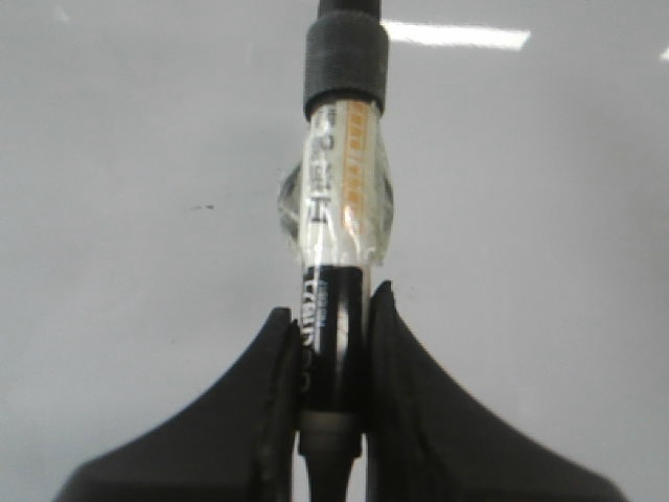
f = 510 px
distance from camera to the spot at pixel (540, 348) (mm)	246
3D dist the spot at pixel (358, 325) to the spot at pixel (475, 306) (mm)	141
3D distance between the spot at pixel (337, 366) and the spot at pixel (346, 256) (mm)	23
